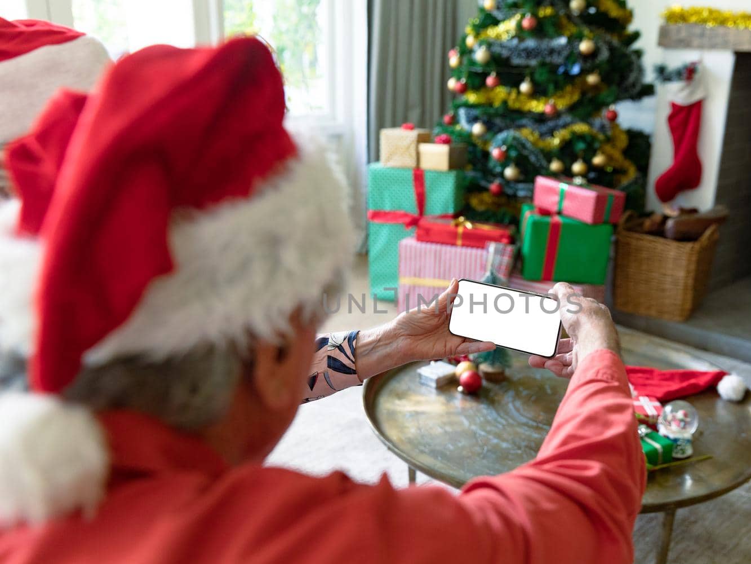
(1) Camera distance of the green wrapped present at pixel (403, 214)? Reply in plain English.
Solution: The green wrapped present at pixel (403, 214) lies at roughly 3.12 m from the camera.
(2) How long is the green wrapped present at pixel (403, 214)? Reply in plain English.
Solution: Measured end to end, the green wrapped present at pixel (403, 214) is approximately 0.36 m.
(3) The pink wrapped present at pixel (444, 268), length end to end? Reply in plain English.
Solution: At its longest, the pink wrapped present at pixel (444, 268) measures roughly 0.32 m.
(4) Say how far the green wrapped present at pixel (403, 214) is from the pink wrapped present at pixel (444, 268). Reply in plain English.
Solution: A straight line from the green wrapped present at pixel (403, 214) to the pink wrapped present at pixel (444, 268) would be 0.22 m long.
